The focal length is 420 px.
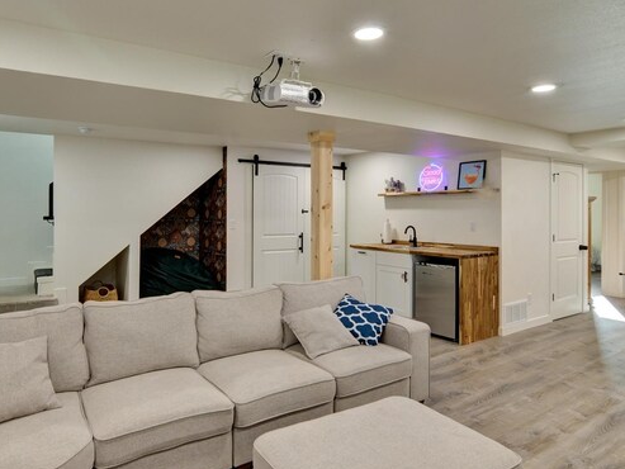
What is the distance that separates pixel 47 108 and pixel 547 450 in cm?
377

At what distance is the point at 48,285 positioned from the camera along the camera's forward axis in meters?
4.62

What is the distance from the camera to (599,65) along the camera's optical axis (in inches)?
112

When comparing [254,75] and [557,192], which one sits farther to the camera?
[557,192]

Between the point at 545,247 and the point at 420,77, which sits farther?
the point at 545,247

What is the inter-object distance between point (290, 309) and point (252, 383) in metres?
0.79

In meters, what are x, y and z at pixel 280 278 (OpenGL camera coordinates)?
(-0.49, -0.65, -6.25)

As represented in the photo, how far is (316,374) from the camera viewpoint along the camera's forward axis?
8.01 ft

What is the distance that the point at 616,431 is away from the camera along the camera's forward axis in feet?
9.28

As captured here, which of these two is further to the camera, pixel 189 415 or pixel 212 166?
pixel 212 166

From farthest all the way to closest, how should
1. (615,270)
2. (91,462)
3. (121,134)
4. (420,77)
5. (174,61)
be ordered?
(615,270), (121,134), (420,77), (174,61), (91,462)

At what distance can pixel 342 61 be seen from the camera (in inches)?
106

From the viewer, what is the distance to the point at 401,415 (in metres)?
2.00

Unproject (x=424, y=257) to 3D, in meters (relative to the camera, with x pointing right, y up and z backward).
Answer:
(1.31, -0.28, -5.13)

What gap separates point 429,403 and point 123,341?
2.16 metres

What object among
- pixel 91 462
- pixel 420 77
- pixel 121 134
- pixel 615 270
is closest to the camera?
pixel 91 462

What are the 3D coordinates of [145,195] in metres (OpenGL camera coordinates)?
(-2.18, 0.50, -5.29)

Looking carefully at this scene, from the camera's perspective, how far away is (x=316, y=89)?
2.60m

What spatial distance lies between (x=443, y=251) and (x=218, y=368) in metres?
3.19

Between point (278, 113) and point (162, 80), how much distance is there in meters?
0.88

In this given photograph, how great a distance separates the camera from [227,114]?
3.02 m

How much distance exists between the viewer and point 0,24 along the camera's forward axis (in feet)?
6.44

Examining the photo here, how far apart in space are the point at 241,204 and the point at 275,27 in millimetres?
3835
